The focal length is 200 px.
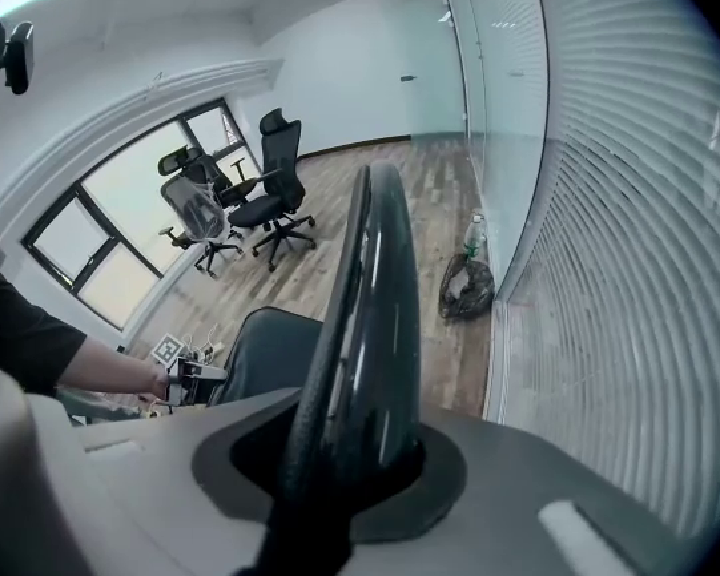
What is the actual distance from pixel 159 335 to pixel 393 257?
2.678m

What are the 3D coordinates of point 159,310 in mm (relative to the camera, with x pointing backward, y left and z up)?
(-1851, 2590, -286)

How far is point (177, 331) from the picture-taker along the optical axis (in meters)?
1.472

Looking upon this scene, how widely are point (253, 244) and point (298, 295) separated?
1.199 metres

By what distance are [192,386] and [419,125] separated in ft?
14.017

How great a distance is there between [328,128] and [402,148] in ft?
5.368

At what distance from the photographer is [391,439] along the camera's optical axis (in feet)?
0.200

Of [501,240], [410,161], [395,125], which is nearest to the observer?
[501,240]

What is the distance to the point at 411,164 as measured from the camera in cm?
243.2

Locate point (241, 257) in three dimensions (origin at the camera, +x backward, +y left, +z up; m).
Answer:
(-1.967, 1.295, 0.347)

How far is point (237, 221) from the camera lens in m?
1.365

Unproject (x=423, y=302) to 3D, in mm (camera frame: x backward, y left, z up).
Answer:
(-1099, -354, -80)

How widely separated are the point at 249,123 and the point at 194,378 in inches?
181.61

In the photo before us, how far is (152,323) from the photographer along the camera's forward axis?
1.709 m

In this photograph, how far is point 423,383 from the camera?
829 mm

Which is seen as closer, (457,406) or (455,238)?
(457,406)

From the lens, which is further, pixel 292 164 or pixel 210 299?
pixel 210 299

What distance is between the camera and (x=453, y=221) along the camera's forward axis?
1.486 m

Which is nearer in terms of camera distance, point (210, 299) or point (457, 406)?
point (457, 406)

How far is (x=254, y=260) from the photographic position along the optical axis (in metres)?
1.844

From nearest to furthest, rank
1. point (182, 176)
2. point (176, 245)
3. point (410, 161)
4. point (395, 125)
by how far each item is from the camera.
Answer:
1. point (182, 176)
2. point (176, 245)
3. point (410, 161)
4. point (395, 125)

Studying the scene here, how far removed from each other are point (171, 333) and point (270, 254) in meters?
1.359

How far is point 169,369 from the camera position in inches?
11.84
